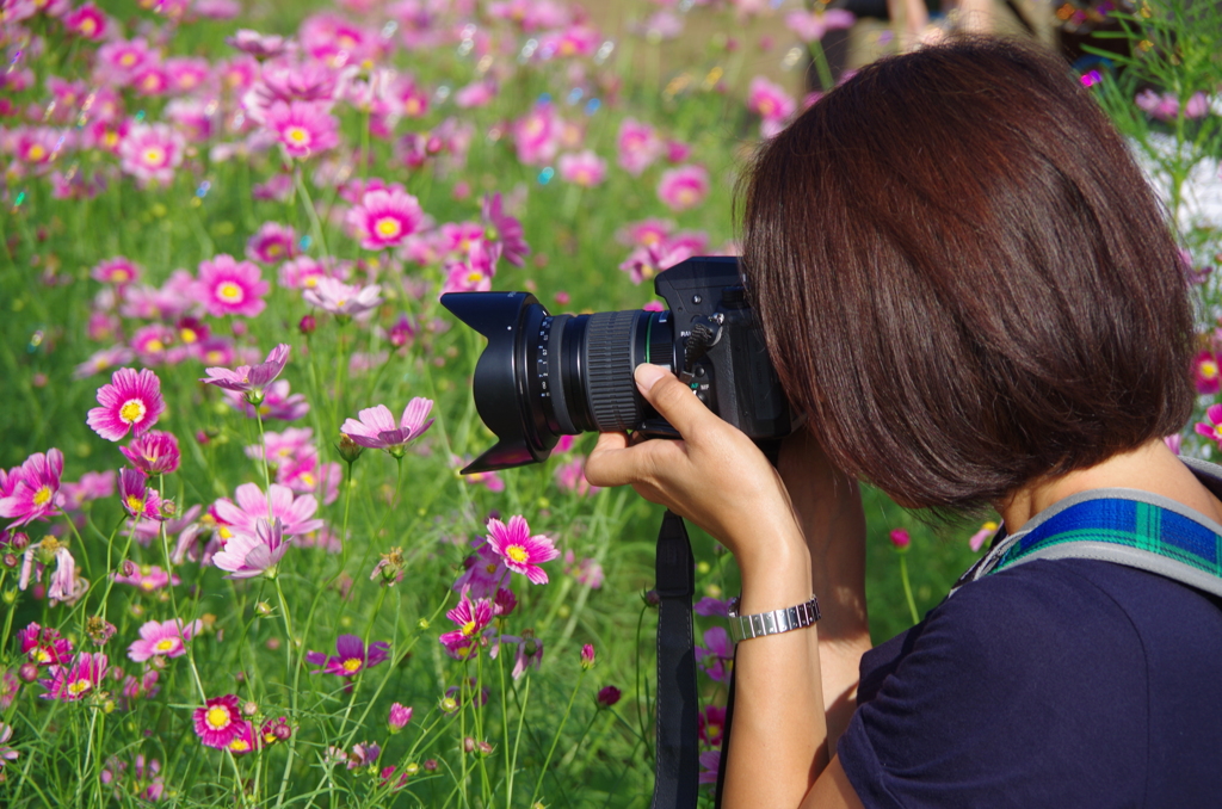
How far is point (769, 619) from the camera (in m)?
3.689
